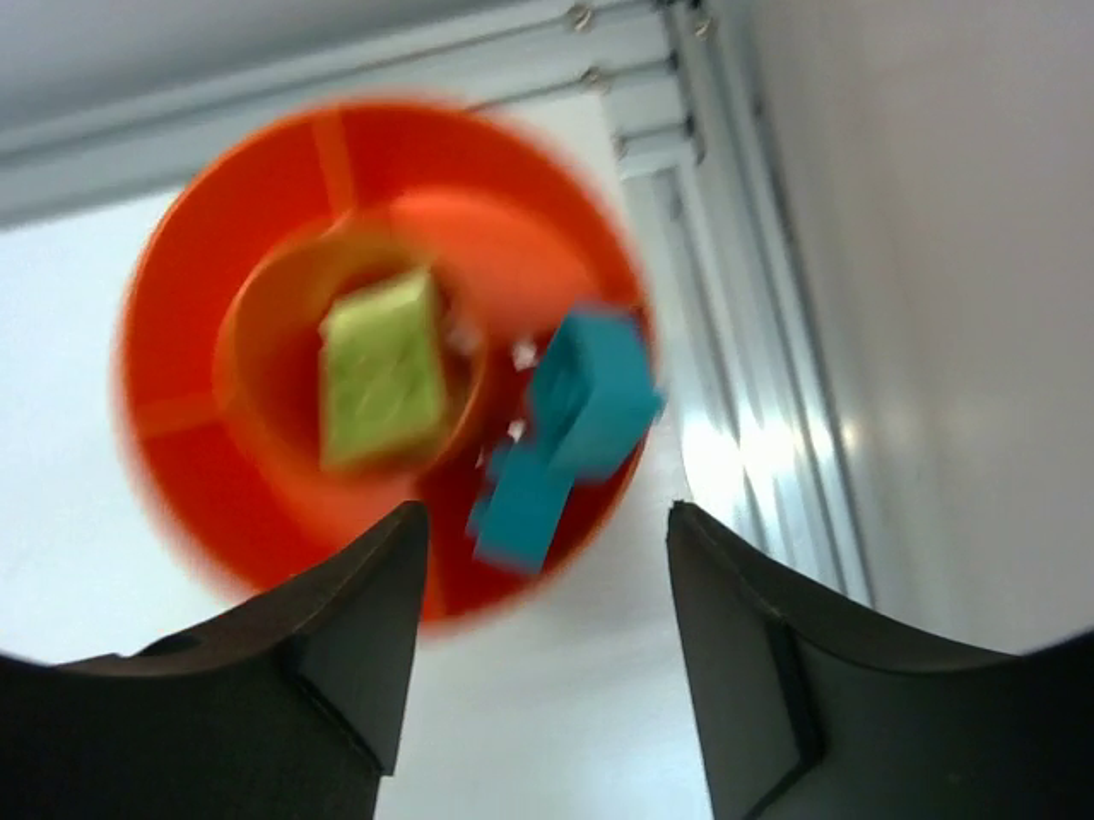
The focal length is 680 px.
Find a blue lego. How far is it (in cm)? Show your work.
Location: (594, 397)
Opposite edges: (550, 467), (635, 326)
Size in the image = sqrt((635 - 550)^2 + (467 - 326)^2) = 165 px
Actual size: about 3.9 cm
Distance = focal length * actual size / size in the image = 680 * 3.9 / 165 = 16.1 cm
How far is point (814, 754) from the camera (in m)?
0.066
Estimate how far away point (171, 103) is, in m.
0.290
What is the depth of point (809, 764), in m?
0.067
